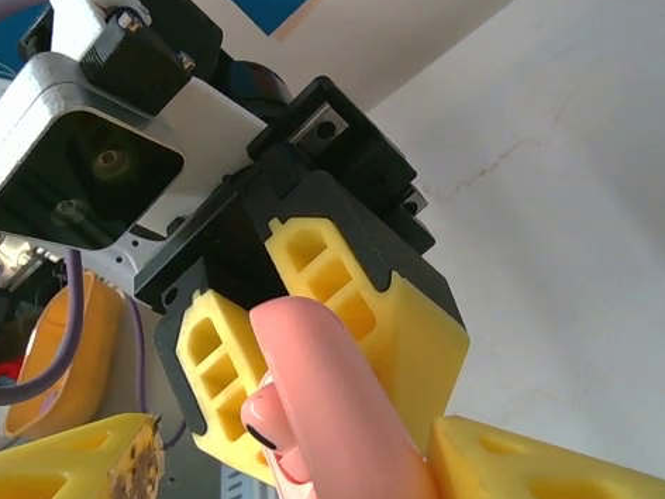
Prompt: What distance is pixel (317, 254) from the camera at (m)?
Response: approx. 0.148 m

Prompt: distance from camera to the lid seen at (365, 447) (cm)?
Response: approx. 8.4 cm

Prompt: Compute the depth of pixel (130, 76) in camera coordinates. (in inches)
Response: approx. 5.2 in

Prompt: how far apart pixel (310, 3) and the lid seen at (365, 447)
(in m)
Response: approx. 0.635 m

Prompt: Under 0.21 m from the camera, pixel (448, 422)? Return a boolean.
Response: true

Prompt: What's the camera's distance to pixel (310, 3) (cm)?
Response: approx. 63.5 cm

